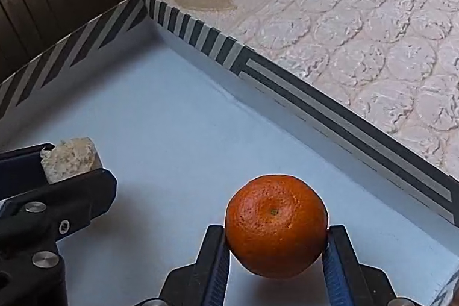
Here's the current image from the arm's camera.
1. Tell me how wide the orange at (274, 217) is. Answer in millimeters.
32
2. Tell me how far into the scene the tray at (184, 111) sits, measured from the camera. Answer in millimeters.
191
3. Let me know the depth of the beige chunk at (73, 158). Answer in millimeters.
139
